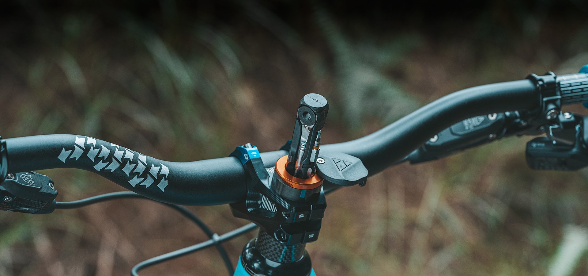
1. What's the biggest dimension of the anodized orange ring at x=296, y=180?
approx. 4cm
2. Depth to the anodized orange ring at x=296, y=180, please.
approx. 56cm
